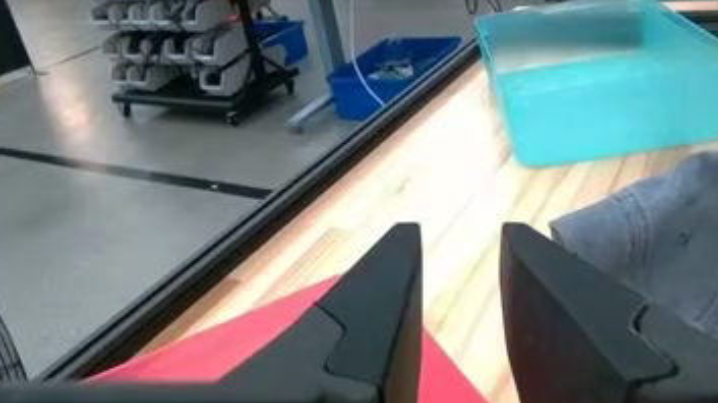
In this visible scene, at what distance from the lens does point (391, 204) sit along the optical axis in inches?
20.67

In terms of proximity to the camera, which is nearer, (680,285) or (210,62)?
(680,285)

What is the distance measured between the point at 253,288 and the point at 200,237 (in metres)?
1.881

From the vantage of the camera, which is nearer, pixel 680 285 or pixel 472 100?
pixel 680 285

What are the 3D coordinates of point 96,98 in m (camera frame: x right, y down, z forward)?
(-1.550, -0.616, 3.975)

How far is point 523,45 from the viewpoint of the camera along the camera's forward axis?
0.728 metres

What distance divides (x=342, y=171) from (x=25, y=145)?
3.361 meters

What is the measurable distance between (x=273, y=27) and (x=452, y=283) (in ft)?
10.387

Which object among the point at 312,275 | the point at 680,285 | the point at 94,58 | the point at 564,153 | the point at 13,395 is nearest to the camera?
the point at 13,395

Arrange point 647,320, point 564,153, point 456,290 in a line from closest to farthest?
point 647,320 < point 456,290 < point 564,153

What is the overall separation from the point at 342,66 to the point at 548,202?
259.3 centimetres

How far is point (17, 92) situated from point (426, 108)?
14.724 feet

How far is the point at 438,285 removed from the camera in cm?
42.5

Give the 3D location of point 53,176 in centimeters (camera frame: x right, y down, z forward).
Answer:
(-135.6, -12.0, 303.3)

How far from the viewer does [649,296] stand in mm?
353

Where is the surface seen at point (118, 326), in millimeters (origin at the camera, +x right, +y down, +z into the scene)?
(-150, 78, 435)

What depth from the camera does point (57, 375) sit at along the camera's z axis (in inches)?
15.94

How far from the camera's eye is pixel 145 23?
121.44 inches

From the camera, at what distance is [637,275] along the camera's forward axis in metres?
0.353

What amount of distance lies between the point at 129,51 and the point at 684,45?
315.7 centimetres

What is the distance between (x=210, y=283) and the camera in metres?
0.477

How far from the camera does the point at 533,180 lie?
51.4 cm

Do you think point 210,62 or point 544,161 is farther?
point 210,62
